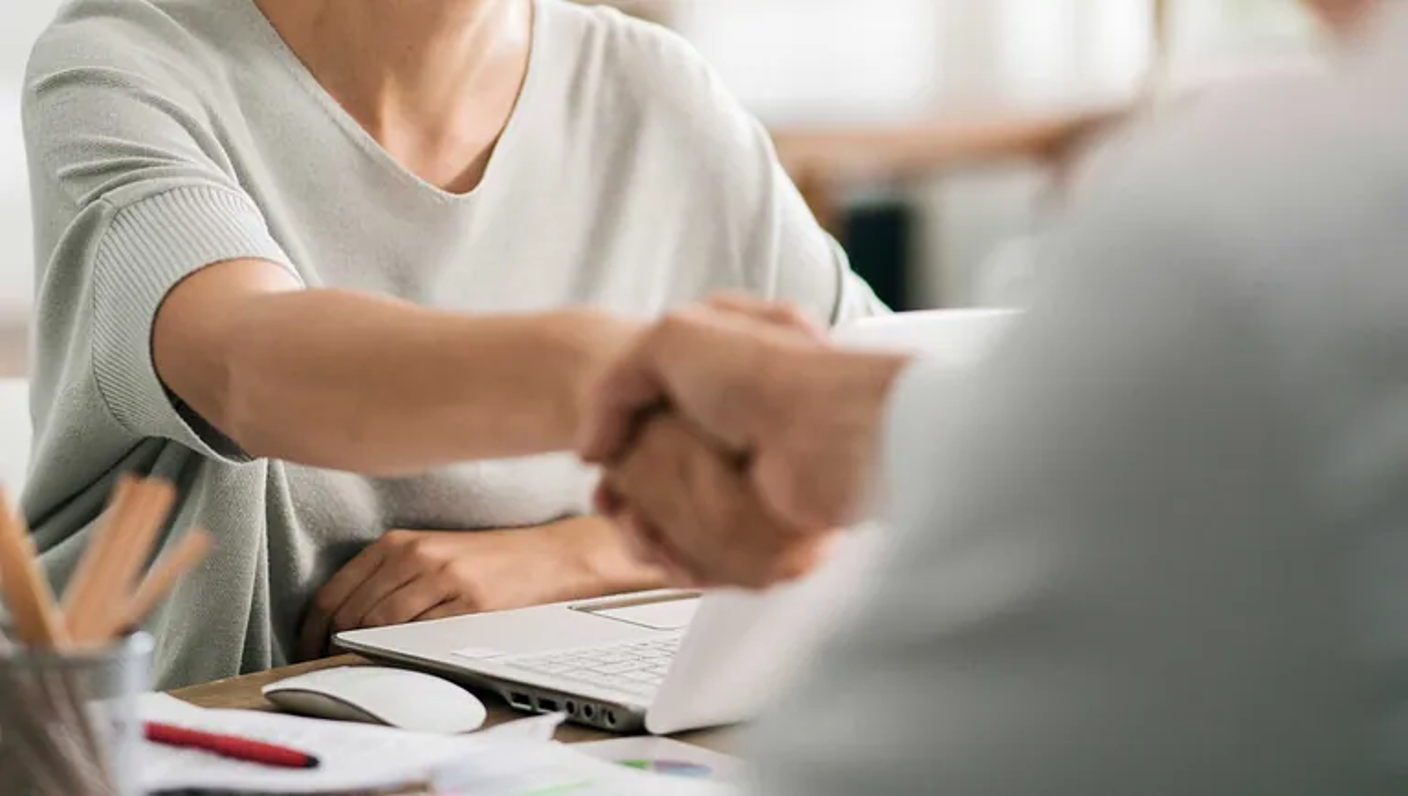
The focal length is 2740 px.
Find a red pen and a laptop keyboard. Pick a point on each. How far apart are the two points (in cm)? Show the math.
Red pen: at (230, 747), depth ≈ 117.1 cm
Laptop keyboard: at (609, 664), depth ≈ 134.1 cm
Gap across the image ≈ 15.7 cm
Depth gap = 134.1 − 117.1 = 17.0 cm
Total distance = √(gap across the image² + depth gap²) = √(15.7² + 17.0²) = 23.1 cm
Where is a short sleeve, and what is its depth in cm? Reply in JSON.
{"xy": [127, 222], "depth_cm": 148.1}
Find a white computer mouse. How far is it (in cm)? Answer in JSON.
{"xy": [380, 699], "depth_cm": 126.7}
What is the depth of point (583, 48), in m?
1.899
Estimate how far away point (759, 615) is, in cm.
120.9
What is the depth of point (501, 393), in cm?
127.8
